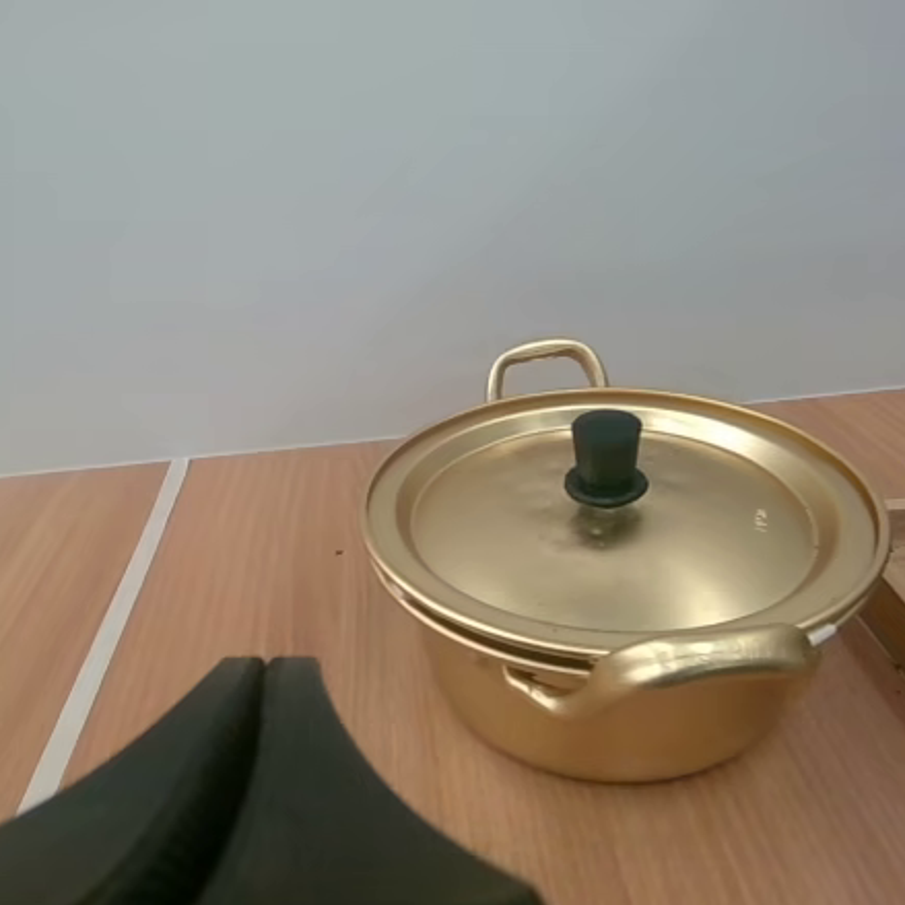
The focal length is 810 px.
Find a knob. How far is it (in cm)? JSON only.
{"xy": [605, 458], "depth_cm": 26.4}
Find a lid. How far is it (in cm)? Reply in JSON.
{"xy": [710, 514], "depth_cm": 26.4}
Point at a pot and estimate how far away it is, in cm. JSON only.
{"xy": [609, 732], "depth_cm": 23.7}
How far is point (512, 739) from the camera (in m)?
0.263
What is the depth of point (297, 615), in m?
0.360
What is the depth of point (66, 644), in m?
0.362
